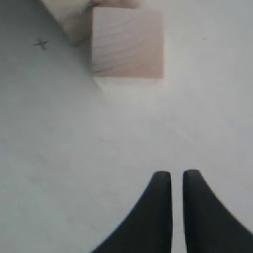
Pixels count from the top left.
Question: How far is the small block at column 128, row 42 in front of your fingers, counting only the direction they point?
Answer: 2.9 in or so.

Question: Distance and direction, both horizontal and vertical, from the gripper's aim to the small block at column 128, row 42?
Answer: 0.9 in to the left and 1.8 in up should do it.

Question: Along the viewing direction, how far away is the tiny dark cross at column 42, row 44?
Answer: Estimated at 8.2 in.

